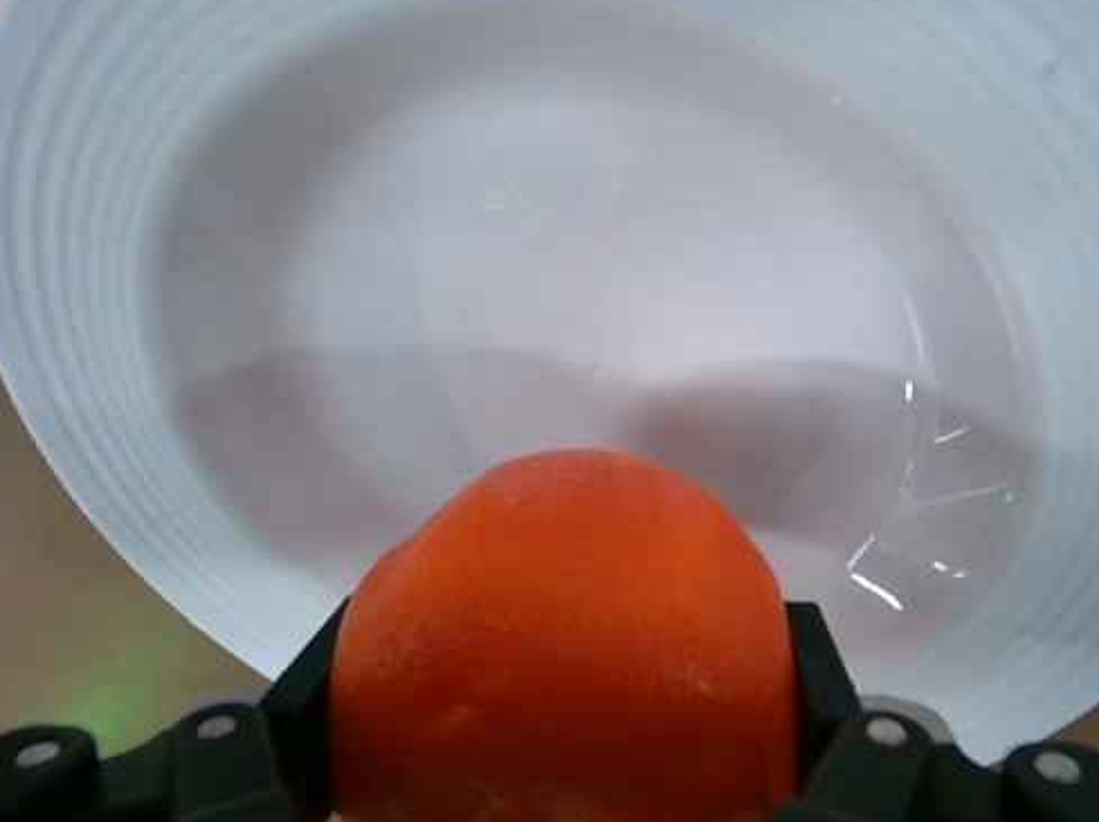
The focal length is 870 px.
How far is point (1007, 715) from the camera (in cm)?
17.5
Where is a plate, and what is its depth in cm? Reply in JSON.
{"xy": [421, 135], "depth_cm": 14.1}
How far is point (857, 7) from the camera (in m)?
0.106
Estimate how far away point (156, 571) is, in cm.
19.4
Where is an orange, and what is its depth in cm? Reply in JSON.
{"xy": [562, 679], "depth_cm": 11.0}
